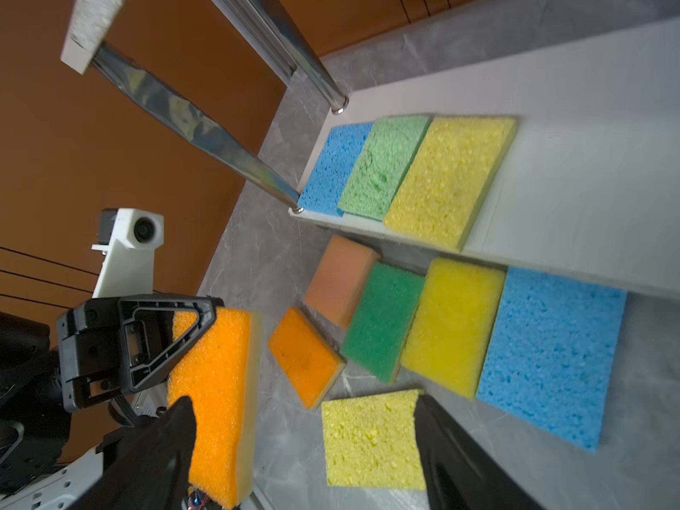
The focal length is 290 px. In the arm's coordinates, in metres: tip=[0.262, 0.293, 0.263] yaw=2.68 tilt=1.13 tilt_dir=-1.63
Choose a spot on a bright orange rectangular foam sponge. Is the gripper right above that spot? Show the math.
Bright orange rectangular foam sponge: at (216, 374)
Where the gripper would land: (475, 416)
Gap right in the image ≈ -0.109 m
Gap up in the image ≈ 0.023 m
Image right, in the arm's axes = (cos(yaw), sin(yaw)) = (cos(2.68), sin(2.68)) = (-0.895, 0.445)
Image up, in the arm's axes = (-sin(yaw), cos(yaw)) = (-0.445, -0.895)
Move = gap right × image right + gap up × image up = -0.109 × (-0.895, 0.445) + 0.023 × (-0.445, -0.895) = (0.087, -0.069) m
Goal = tip + move = (0.262, 0.293) + (0.087, -0.069) = (0.349, 0.224) m
Length of the move = √(0.087² + (-0.069)²) = 0.111 m
Lined up (within 0.02 m)? 0.111 ≥ 0.02, so no
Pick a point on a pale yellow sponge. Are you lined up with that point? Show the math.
Pale yellow sponge: at (445, 186)
Where the gripper would land: (475, 416)
Gap right in the image ≈ 0.041 m (as if seen from straight overhead; perspective puts the point's pixel left of the landing spot)
Gap up in the image ≈ 0.176 m
Image right, in the arm's axes = (cos(yaw), sin(yaw)) = (cos(2.68), sin(2.68)) = (-0.895, 0.445)
Image up, in the arm's axes = (-sin(yaw), cos(yaw)) = (-0.445, -0.895)
Move = gap right × image right + gap up × image up = 0.041 × (-0.895, 0.445) + 0.176 × (-0.445, -0.895) = (-0.115, -0.139) m
Goal = tip + move = (0.262, 0.293) + (-0.115, -0.139) = (0.147, 0.154) m
Length of the move = √((-0.115)² + (-0.139)²) = 0.180 m
Lined up (within 0.02 m)? 0.180 ≥ 0.02, so no
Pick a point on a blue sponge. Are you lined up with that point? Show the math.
Blue sponge: at (550, 358)
Where the gripper would land: (475, 416)
Gap right in the image ≈ 0.070 m
Gap up in the image ≈ 0.037 m
Image right, in the arm's axes = (cos(yaw), sin(yaw)) = (cos(2.68), sin(2.68)) = (-0.895, 0.445)
Image up, in the arm's axes = (-sin(yaw), cos(yaw)) = (-0.445, -0.895)
Move = gap right × image right + gap up × image up = 0.070 × (-0.895, 0.445) + 0.037 × (-0.445, -0.895) = (-0.079, -0.002) m
Goal = tip + move = (0.262, 0.293) + (-0.079, -0.002) = (0.183, 0.291) m
Length of the move = √((-0.079)² + (-0.002)²) = 0.079 m
Lined up (within 0.02 m)? 0.079 ≥ 0.02, so no
